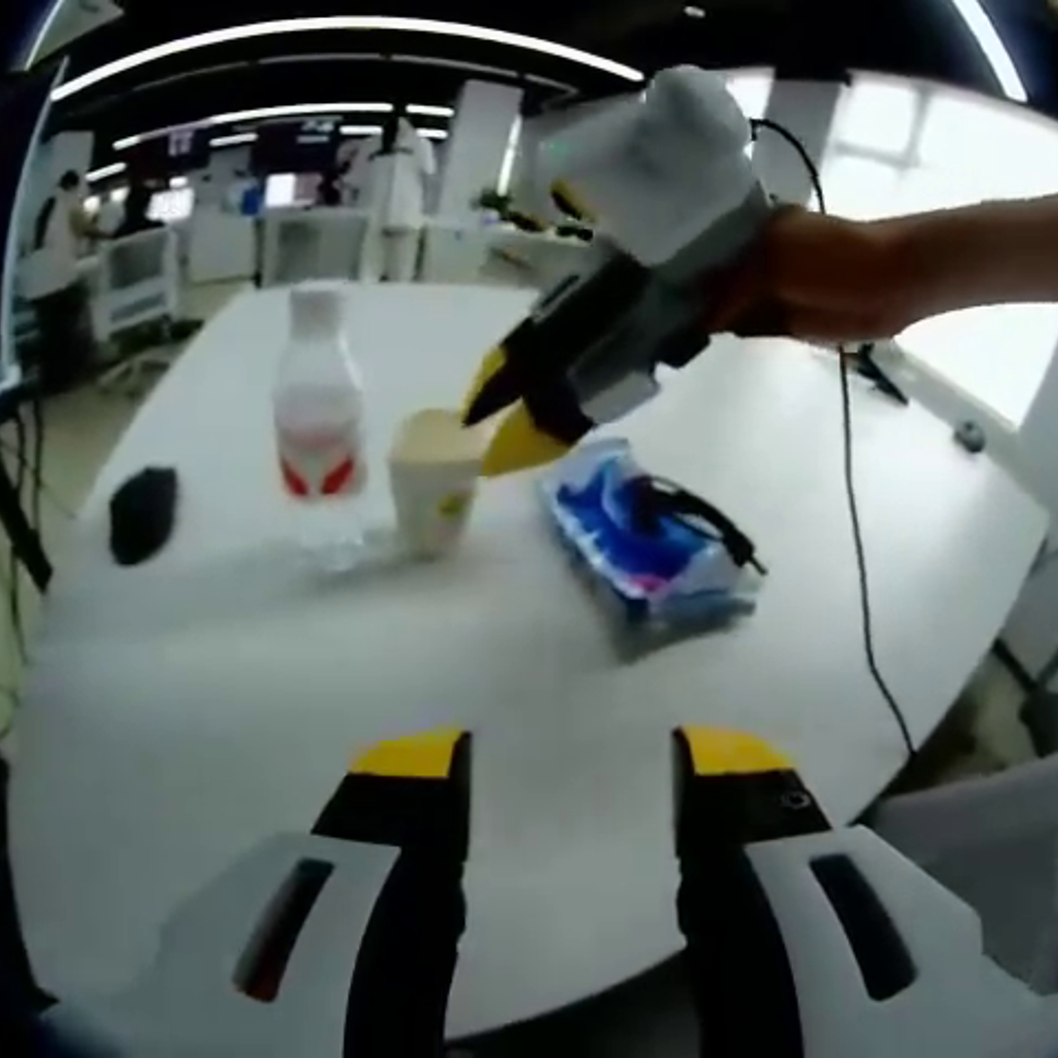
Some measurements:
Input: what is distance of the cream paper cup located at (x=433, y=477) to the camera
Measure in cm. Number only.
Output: 26.3
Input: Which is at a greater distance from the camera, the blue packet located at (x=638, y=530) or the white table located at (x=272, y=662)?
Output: blue packet
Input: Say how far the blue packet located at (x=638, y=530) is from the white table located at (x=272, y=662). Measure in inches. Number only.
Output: 10.3
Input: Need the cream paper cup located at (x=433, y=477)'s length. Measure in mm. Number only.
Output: 101
